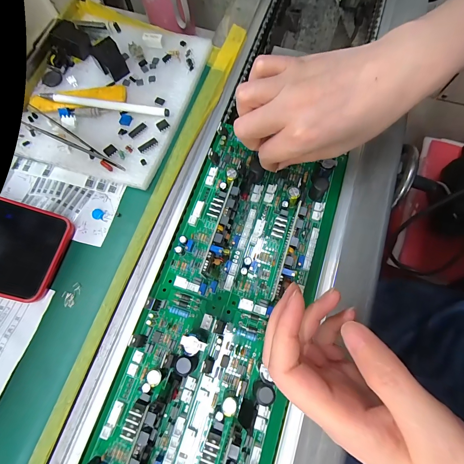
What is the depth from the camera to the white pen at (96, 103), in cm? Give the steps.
Edges: (39, 96), (169, 112)
Real size parallel to the image plane ≈ 13.0 cm
Size in the image = √((169 - 39)² + (112 - 96)²) = 131 px
Focal length ≈ 280 px
Depth = focal length · real size / size in the image = 280 · 13.0 / 131 = 27.8 cm
